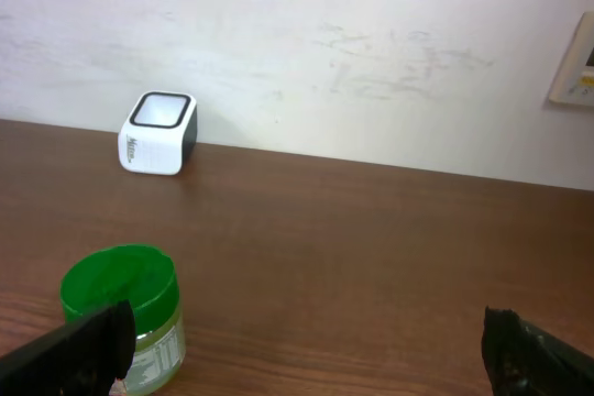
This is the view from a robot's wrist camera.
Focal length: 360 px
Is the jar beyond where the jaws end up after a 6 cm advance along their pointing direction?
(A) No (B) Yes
B
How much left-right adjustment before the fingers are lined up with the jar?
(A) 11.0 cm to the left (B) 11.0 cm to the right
A
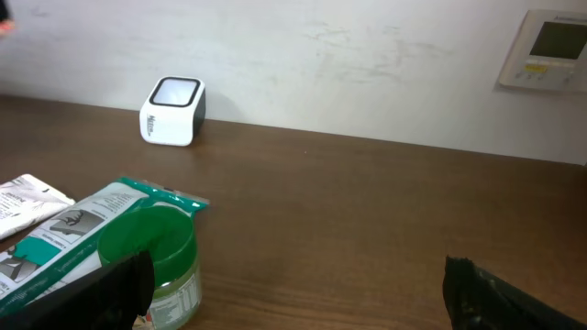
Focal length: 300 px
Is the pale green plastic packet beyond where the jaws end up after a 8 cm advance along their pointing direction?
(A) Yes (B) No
A
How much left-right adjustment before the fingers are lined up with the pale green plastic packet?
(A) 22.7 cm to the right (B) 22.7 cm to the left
B
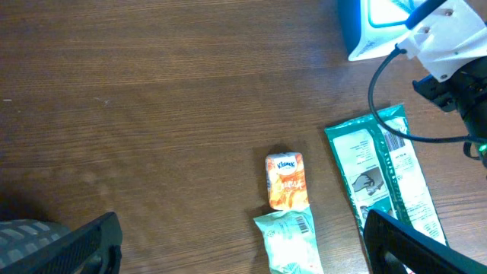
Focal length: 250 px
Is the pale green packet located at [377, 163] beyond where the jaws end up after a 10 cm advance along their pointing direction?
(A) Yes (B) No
A
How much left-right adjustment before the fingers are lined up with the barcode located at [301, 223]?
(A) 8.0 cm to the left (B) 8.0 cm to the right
B
